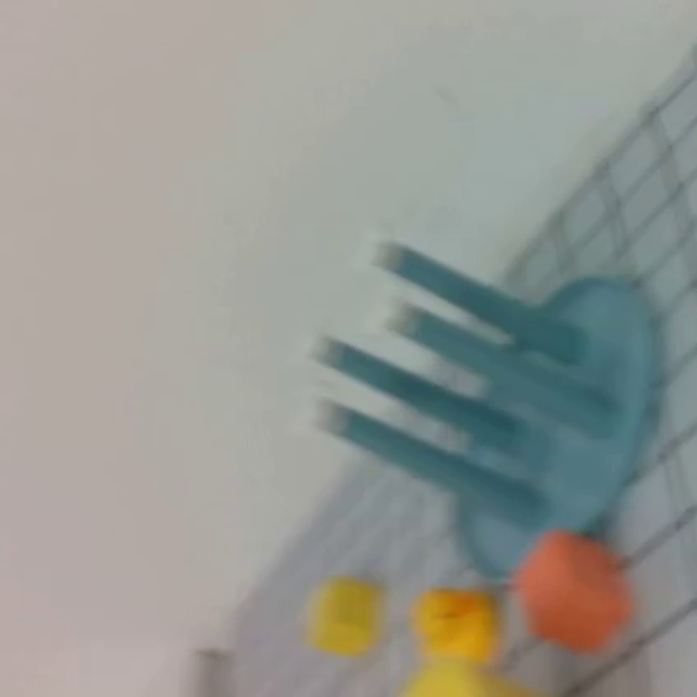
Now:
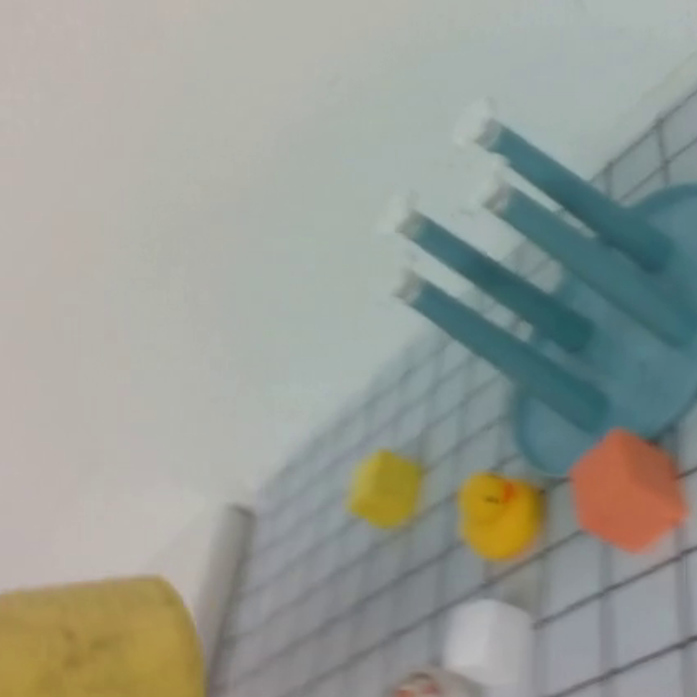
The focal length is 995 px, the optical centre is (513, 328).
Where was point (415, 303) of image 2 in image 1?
[342, 430]
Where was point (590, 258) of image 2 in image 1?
[503, 366]
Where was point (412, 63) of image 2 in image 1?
[312, 196]
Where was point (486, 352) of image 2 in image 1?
[418, 471]
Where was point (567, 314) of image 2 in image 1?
[495, 418]
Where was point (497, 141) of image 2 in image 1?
[400, 262]
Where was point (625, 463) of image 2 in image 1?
[564, 564]
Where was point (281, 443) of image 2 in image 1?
[238, 580]
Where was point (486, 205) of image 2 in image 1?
[394, 329]
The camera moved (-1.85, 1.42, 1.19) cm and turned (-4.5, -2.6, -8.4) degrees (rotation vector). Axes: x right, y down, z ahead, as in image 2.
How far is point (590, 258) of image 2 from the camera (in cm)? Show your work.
Same point in image 1: (503, 366)
Lens distortion: small
Corrected for the turn = (503, 366) rotated by (4.5, 2.6, 8.4) degrees = (548, 290)
Shift in x = 548 - 590 = -42 px
Pixels from centre = 548 - 513 = 35 px
Depth = (focal length * move right - pixels from centre * move ahead) / shift = (995 * (-1.85) - 35 * 1.19) / (-42) = (-1840.75 - 41.65) / (-42) = -1882.4 / (-42) = 44.8 cm
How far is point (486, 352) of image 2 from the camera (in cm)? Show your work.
Same point in image 1: (418, 471)
Lens distortion: small
Corrected for the turn = (418, 471) rotated by (4.5, 2.6, 8.4) degrees = (450, 380)
Shift in x = 450 - 486 = -36 px
Pixels from centre = 450 - 513 = -63 px
Depth = (focal length * move right - pixels from centre * move ahead) / shift = (995 * (-1.85) - (-63) * 1.19) / (-36) = (-1840.75 - (-74.97)) / (-36) = -1765.78 / (-36) = 49.0 cm
